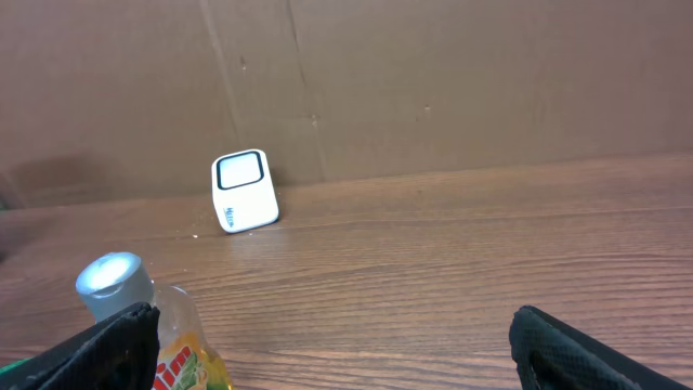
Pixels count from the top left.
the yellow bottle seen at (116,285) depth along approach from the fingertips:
2.7 inches
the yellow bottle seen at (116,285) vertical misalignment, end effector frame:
1.8 inches down
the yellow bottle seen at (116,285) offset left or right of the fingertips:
4.6 inches to the left
